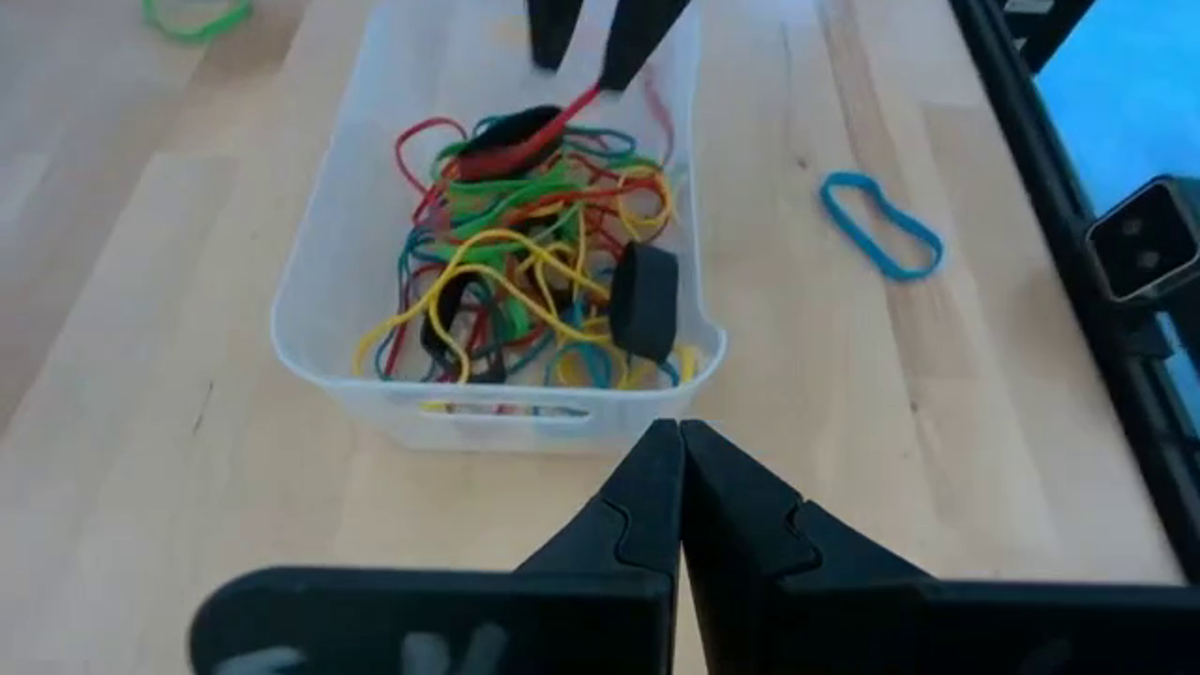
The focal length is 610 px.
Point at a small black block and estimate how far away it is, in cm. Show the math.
Pixel: (642, 302)
Opposite edges: (611, 298), (676, 307)
Size in pixels = √((676 − 611)² + (307 − 298)²) = 66 px
Actual size ≈ 2.7 cm
Depth = focal length × actual size ÷ size in pixels = 610 × 2.7 ÷ 66 = 25.0 cm
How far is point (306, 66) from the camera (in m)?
0.35
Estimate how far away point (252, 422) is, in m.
0.25
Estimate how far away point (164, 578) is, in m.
0.22
